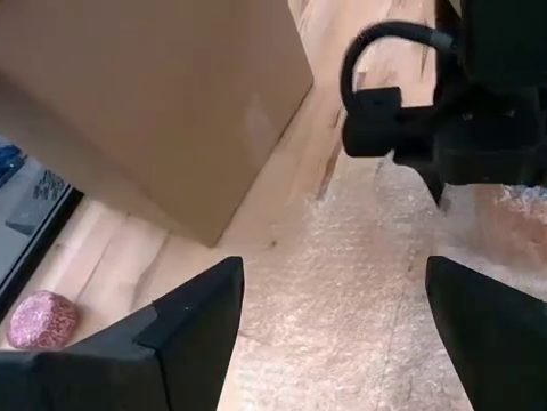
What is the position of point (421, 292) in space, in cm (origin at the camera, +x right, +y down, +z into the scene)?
(12.8, 7.6, 30.8)

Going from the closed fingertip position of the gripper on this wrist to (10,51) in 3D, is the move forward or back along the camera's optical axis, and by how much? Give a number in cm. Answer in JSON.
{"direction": "forward", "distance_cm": 11.2}

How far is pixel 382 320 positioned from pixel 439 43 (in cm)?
22.4

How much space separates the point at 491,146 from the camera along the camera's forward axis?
176mm

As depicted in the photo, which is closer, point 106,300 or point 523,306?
point 523,306

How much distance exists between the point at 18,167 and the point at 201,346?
2.489m

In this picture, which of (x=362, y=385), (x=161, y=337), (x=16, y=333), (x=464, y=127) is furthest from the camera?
(x=16, y=333)

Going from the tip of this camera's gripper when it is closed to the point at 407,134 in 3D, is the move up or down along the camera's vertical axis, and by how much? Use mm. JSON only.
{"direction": "up", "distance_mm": 65}

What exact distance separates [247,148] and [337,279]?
0.172 meters

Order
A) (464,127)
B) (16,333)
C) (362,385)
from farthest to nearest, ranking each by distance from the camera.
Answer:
(16,333)
(362,385)
(464,127)

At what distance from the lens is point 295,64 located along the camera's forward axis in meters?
0.444

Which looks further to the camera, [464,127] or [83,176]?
[83,176]

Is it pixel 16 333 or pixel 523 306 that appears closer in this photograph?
pixel 523 306

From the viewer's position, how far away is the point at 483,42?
0.133 meters

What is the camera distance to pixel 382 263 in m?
0.334

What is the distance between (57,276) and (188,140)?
278 millimetres

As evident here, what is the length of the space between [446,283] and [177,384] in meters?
0.067

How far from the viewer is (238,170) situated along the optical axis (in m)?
0.410

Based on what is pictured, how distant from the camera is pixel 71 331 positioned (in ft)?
1.366

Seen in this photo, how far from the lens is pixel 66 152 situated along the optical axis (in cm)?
33.2

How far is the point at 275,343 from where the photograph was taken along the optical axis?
1.102ft

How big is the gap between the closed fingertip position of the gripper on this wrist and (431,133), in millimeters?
141

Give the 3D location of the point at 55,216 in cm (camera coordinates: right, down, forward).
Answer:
(-29.5, 1.5, 52.5)

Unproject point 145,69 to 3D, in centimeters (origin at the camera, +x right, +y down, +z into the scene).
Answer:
(-9.6, -10.3, 28.7)

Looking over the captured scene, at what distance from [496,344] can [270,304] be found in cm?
29.7

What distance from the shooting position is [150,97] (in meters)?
0.299

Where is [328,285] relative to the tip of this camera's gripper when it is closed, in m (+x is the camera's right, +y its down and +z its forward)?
(0.033, 0.055, 0.235)
